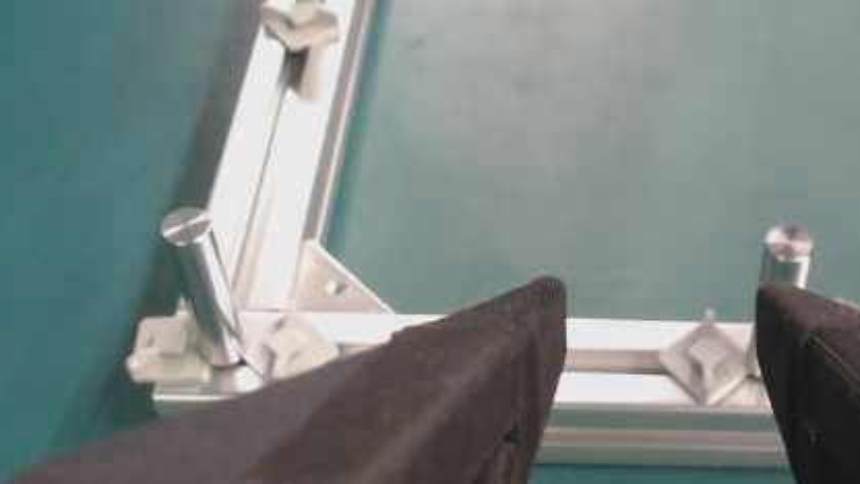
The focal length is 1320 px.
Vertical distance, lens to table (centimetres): 32
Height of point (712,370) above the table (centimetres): 3
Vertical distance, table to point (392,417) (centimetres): 25
